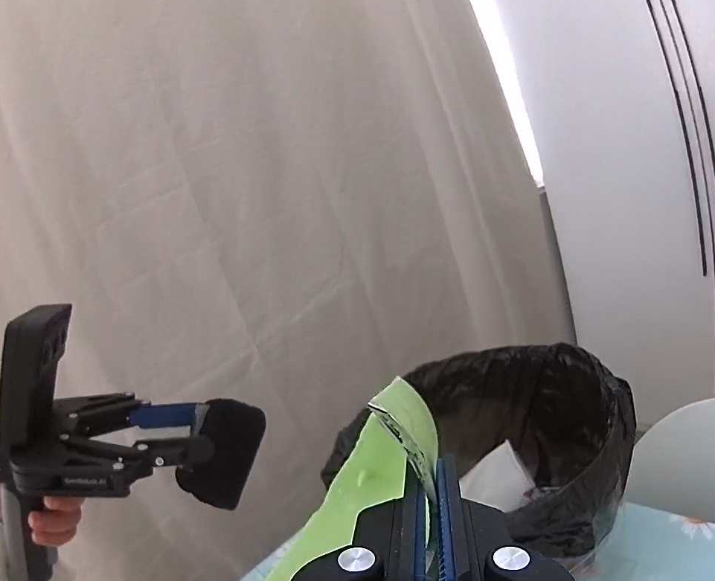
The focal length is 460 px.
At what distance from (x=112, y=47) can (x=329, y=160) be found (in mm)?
464

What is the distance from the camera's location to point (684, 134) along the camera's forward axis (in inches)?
35.21

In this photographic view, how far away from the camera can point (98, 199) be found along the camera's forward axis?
2.006ft

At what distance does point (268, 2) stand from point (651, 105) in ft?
3.051

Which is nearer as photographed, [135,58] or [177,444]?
[177,444]

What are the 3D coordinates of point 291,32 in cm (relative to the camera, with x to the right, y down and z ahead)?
(-14.3, -50.9, 79.4)

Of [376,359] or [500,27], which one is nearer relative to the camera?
[376,359]

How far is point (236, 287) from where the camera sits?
750mm

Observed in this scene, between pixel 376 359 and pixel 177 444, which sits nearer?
pixel 177 444

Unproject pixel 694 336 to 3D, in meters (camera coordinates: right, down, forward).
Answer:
(0.980, 0.104, 1.074)

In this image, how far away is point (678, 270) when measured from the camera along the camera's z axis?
1051 millimetres

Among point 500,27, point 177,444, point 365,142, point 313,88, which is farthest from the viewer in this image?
point 500,27

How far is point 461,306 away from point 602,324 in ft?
1.973

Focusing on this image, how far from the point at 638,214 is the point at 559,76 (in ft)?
1.467

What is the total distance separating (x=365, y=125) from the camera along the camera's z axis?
902 mm

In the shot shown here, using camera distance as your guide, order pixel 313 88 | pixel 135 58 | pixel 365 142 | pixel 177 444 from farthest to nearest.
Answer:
pixel 365 142 > pixel 313 88 > pixel 135 58 > pixel 177 444

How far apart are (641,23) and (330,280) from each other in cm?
99.4

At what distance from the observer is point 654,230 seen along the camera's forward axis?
3.513ft

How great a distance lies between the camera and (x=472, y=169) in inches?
43.11

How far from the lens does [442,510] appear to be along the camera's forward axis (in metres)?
0.092

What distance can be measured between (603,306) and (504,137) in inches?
24.26

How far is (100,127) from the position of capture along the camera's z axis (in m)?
0.606

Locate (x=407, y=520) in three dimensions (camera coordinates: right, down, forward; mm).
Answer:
(10, 49, 88)
